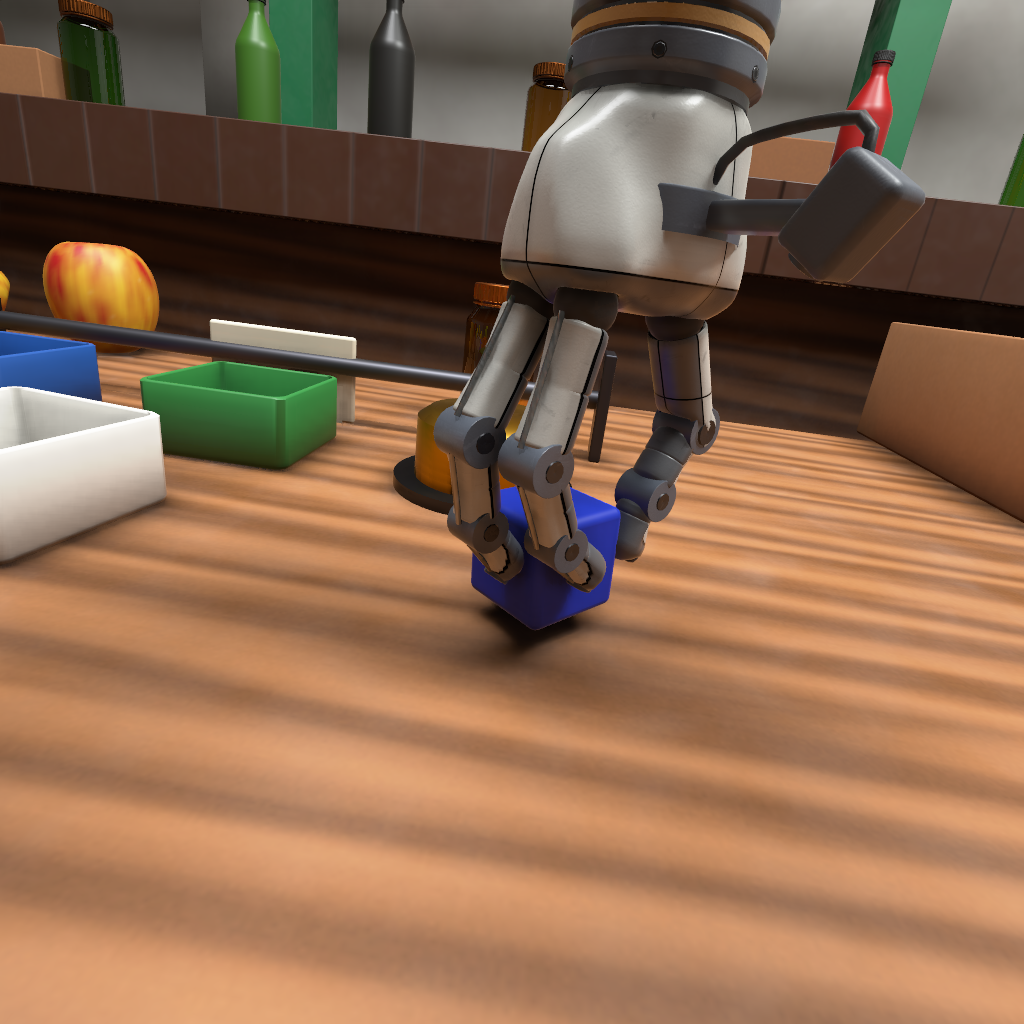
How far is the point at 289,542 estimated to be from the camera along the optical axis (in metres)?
0.315

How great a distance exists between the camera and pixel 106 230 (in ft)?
3.287

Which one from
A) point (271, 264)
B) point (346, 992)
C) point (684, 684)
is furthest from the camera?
point (271, 264)

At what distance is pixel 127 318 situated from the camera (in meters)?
0.696

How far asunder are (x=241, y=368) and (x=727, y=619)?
40.7 centimetres

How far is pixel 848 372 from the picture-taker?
95.9cm

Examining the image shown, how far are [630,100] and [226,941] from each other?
0.228 m

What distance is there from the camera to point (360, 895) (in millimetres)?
146

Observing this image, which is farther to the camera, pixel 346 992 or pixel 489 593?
pixel 489 593

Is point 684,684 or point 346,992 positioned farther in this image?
point 684,684

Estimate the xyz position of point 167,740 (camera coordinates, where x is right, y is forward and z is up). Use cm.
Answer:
(-10.3, 18.3, -6.8)

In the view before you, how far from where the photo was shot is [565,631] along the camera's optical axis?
26.6 centimetres

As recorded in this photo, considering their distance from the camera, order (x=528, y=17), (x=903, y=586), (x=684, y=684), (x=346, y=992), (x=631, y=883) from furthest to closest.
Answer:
1. (x=528, y=17)
2. (x=903, y=586)
3. (x=684, y=684)
4. (x=631, y=883)
5. (x=346, y=992)

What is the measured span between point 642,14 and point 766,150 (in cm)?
104.4

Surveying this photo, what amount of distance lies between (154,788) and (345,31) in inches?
107.22

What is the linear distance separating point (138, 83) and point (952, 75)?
9.449 ft

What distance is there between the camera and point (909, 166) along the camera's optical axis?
2136mm

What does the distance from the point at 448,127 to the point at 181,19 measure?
1029mm

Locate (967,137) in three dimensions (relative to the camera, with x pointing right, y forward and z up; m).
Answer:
(1.553, 2.089, 1.277)

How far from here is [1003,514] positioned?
51.9 cm

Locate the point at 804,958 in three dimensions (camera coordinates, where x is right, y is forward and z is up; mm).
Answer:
(69, 144, -105)

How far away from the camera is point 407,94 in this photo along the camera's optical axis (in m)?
1.030

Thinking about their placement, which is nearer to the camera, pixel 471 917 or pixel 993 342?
pixel 471 917
